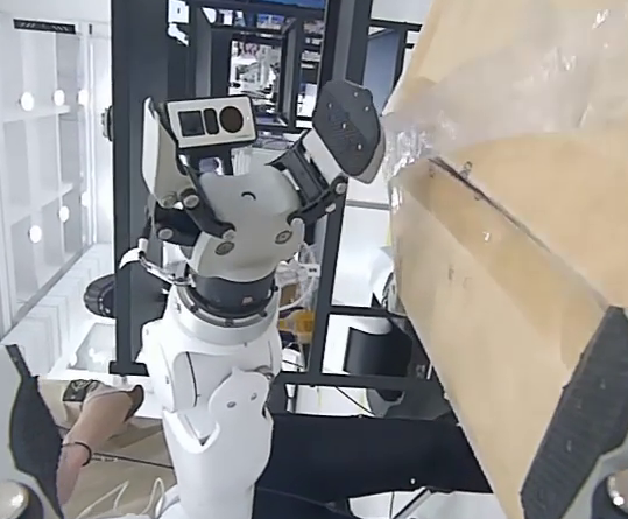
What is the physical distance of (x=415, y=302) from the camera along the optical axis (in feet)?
1.190

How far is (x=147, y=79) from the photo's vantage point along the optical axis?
0.891 metres

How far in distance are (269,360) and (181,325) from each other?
76 mm

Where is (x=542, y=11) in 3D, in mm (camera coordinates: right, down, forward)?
(89, -97, 220)

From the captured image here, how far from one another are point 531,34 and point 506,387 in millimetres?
143

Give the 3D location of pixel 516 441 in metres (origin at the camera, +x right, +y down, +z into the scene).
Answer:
(0.078, 0.072, 0.215)

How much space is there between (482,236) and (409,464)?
0.825 m

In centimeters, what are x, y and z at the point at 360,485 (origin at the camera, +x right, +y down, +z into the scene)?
(7.3, 38.9, 94.1)

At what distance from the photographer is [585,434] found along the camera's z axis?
0.266 feet

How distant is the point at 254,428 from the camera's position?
46.8cm

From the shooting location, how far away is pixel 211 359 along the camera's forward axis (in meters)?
0.413

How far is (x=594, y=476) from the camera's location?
0.073 meters

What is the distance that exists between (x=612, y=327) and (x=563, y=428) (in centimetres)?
1.9

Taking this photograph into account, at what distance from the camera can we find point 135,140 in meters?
0.821

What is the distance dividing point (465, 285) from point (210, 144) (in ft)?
0.643

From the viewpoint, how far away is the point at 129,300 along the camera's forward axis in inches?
33.76

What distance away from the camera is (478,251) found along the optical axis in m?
0.260
